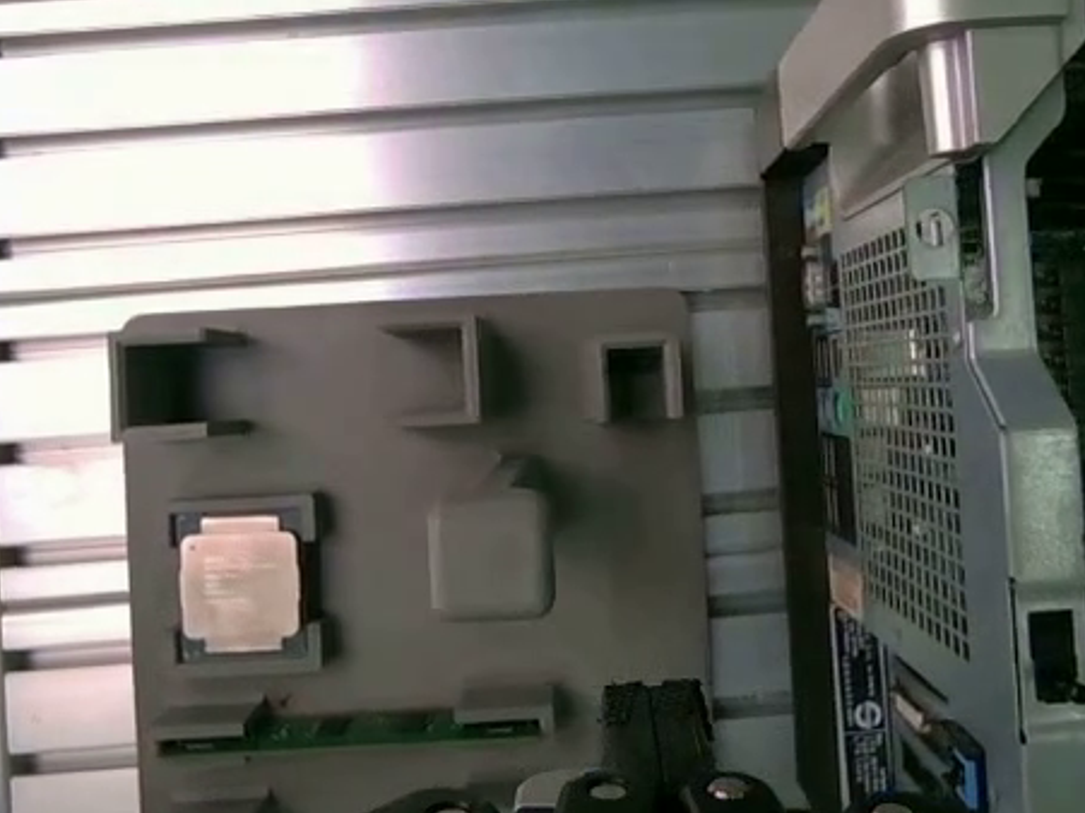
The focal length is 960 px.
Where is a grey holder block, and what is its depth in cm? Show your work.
Location: (633, 376)
Endpoints: (585, 378), (682, 378)
Size in pixels = 682 - 585 = 97 px
Real size ≈ 3.3 cm
Depth = focal length * real size / size in pixels = 960 * 3.3 / 97 = 32.7 cm
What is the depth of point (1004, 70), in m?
0.209
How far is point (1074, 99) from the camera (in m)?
0.358
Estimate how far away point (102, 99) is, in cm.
37.1
